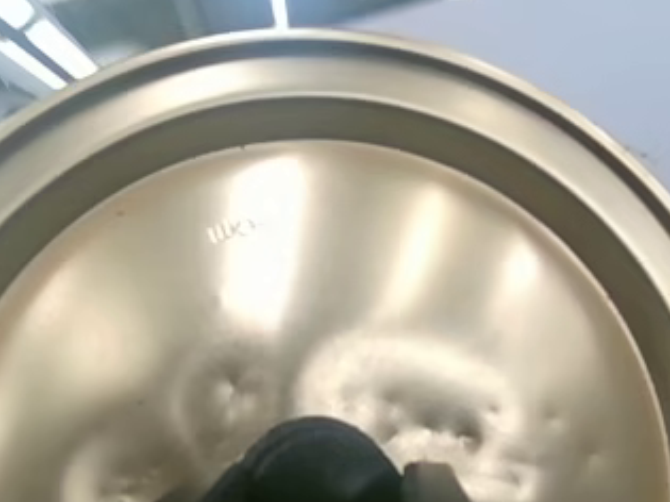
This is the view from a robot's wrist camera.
**Question:** What is the distance between the camera and the spot at (279, 169)? [inches]
**Answer:** approx. 6.4 inches

**Question:** Of the spot at (37, 177) and the spot at (88, 1), which one is farther from the camera?
**Answer:** the spot at (88, 1)

**Question:** How far back from the lens is the spot at (75, 264)? [inches]
**Answer:** approx. 6.2 inches

**Question:** Taking 3 inches as the threshold, is the gold lid seen at (422, 254) beyond it from the camera? Answer yes or no.
**Answer:** yes

**Question:** Give an estimate of the distance between the spot at (37, 177) and the gold lid seen at (422, 254). [inches]
**Answer:** approx. 2.8 inches

**Question:** I want to know how far the spot at (422, 352) is from the camera. [inches]
**Answer:** approx. 6.0 inches

